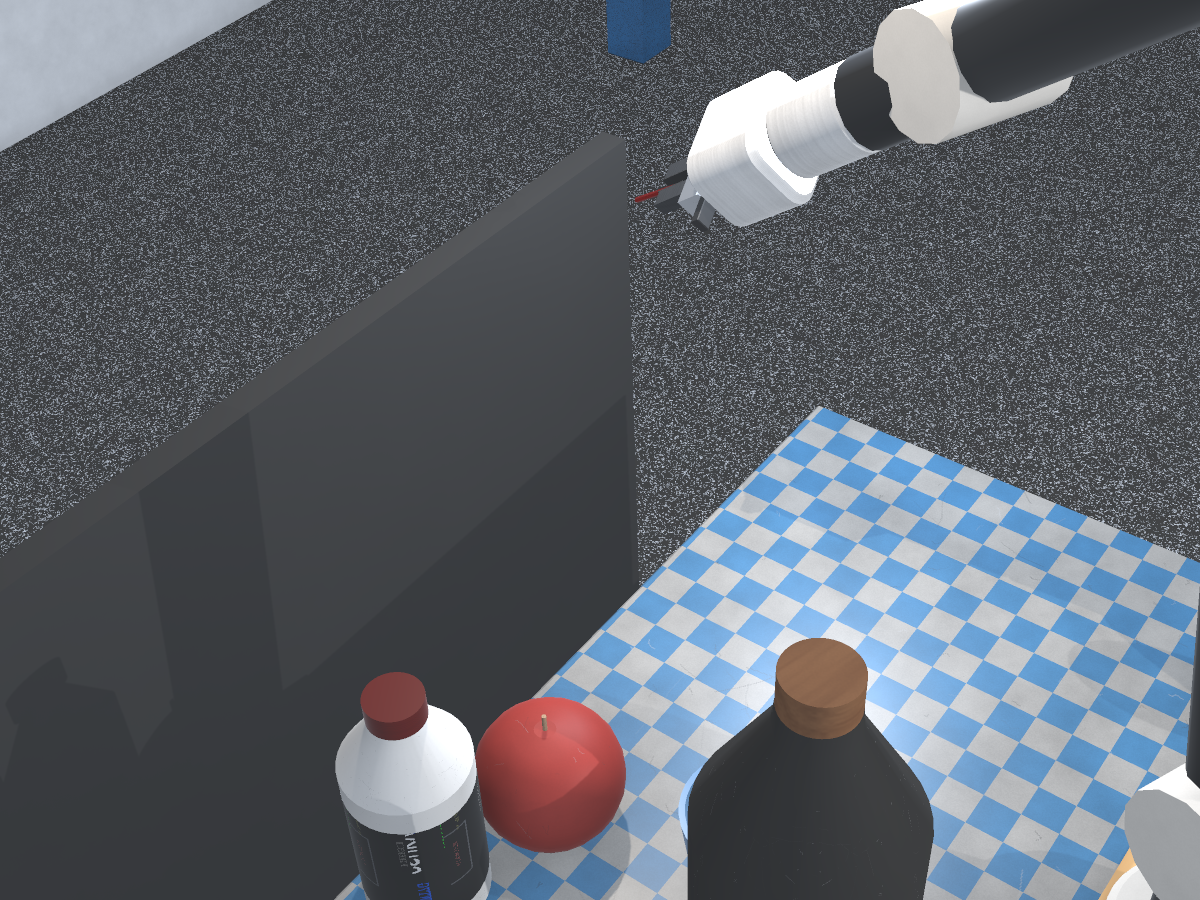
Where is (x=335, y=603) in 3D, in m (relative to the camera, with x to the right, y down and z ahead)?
(-0.171, 0.100, 1.015)

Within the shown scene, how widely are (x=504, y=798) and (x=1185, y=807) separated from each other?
1.061ft

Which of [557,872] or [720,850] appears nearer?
[720,850]

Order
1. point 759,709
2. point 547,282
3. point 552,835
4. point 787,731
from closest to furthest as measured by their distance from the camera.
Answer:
point 787,731 < point 552,835 < point 759,709 < point 547,282

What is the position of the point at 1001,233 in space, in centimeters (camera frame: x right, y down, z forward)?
(73.1, -39.4, 285.1)

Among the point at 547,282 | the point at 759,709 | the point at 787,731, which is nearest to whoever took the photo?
the point at 787,731

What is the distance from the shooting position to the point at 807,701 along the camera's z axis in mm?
503

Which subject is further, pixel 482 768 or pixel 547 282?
pixel 547 282

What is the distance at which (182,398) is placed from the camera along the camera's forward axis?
2.58 m

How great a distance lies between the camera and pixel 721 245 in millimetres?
2856

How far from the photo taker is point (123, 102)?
3354mm

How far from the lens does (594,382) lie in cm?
118.1

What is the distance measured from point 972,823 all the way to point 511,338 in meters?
0.44

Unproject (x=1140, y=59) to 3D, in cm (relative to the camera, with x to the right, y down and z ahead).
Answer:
(114.9, -83.0, 332.7)

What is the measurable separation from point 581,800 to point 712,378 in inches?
71.33

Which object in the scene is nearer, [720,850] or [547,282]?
[720,850]

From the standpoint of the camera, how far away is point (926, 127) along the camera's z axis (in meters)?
0.78

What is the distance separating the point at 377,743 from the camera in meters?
0.72

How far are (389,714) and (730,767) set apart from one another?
220mm

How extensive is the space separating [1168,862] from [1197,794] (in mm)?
42

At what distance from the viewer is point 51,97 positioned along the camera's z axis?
3273 millimetres

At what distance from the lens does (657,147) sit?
312.8 cm
